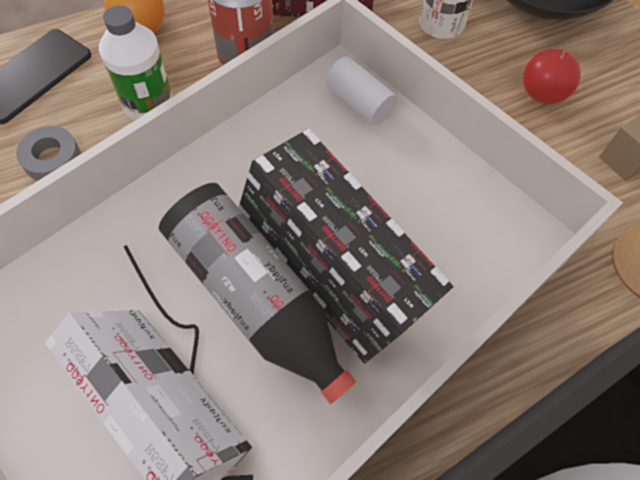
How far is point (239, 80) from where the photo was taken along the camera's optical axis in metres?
0.68

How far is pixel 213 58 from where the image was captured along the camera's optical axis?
759mm

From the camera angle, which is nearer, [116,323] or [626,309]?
[116,323]

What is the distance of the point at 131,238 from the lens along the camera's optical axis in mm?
633

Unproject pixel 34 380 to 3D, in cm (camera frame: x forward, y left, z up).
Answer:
(56.0, 27.0, -13.3)

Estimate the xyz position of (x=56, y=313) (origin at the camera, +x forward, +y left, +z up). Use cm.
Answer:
(59.2, 26.3, -7.3)

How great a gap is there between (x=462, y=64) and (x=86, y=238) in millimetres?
506

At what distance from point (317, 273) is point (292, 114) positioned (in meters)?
0.27

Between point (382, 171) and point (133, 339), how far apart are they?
1.081 feet

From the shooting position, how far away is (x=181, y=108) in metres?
0.64

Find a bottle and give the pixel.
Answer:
(133, 63)

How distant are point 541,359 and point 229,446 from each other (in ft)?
1.03

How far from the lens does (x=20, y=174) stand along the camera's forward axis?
2.198 ft

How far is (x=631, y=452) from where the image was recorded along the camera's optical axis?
0.54 meters

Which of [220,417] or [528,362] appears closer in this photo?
[220,417]

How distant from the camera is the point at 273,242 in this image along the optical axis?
547 millimetres

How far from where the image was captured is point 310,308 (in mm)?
491

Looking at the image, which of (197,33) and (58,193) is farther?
(197,33)
